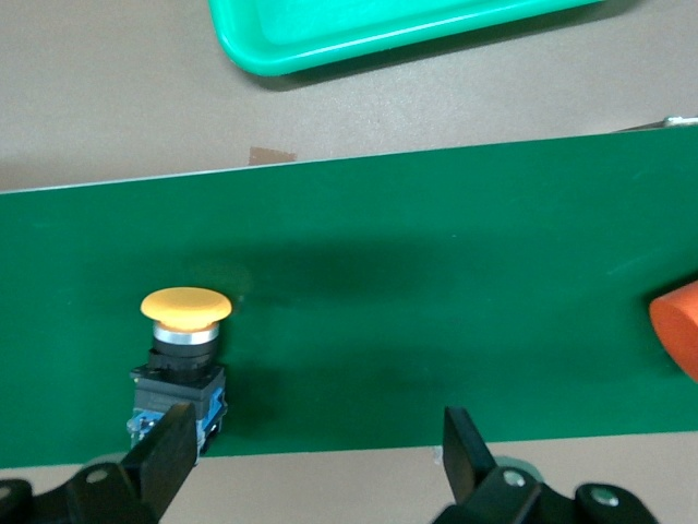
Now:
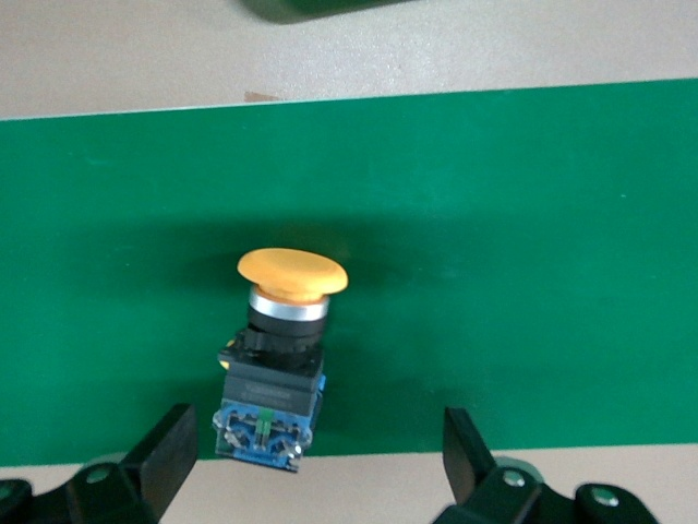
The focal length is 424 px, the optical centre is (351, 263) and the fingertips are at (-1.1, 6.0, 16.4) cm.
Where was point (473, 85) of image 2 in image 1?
[441, 135]
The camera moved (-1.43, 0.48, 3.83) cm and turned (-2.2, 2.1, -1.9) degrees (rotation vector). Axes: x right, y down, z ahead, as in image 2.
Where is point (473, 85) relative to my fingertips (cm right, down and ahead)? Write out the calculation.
Match in image 1: (441, 135)
Lens distortion: small
Corrected for the turn = (441, 135) rotated by (2.2, -2.1, 1.9) degrees = (430, 121)
Shift in x = 430 - 473 = -43 px
Pixels from centre = 430 - 351 = 79 px
Depth = (focal length · move right - pixels from centre · move ahead) / shift = (424 · (-1.43) - 79 · 3.83) / (-43) = (-606.32 - 302.57) / (-43) = -908.89 / (-43) = 21.1 cm
Right of the camera = (x - centre x) · depth / focal length = (473 - 351) · 21.1 / 424 = 6.1 cm
Down from the camera = (y - centre y) · depth / focal length = (85 - 263) · 21.1 / 424 = -8.9 cm
From the fingertips = (right, down, depth) - fingertips = (6.1, -8.9, 21.1) - (-1.1, 6.0, 16.4) = (7.2, -14.9, 4.7) cm
Between the fingers? no
